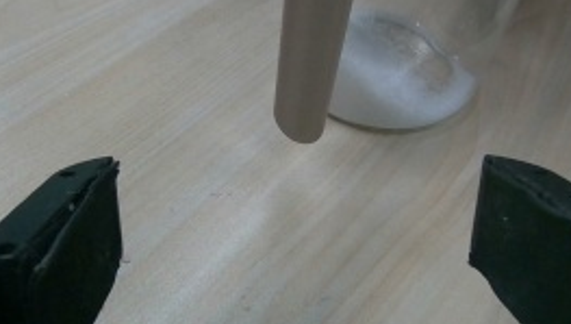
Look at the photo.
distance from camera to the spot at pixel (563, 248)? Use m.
0.07 m
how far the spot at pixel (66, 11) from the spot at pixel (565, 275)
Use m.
0.23 m
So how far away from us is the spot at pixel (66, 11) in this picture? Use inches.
9 in
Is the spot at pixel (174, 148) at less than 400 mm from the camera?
Yep
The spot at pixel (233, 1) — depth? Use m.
0.23 m
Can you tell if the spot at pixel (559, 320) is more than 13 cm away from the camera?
Nope
